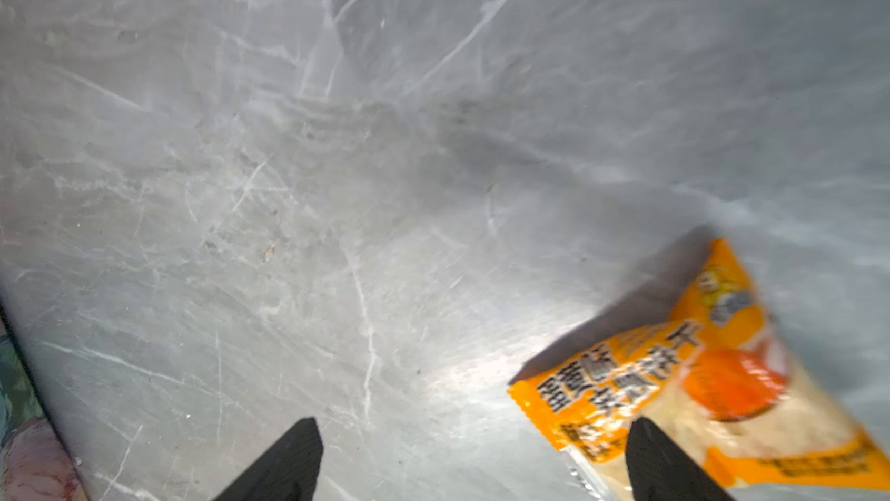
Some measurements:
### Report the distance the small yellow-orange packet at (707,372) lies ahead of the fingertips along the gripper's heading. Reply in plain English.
Measured along the approach axis, the fingertips are short of the small yellow-orange packet at (707,372) by 2.3 cm.

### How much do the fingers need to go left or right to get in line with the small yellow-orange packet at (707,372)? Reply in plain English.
With respect to the gripper tips, the lateral displacement of the small yellow-orange packet at (707,372) is 7.6 cm right.

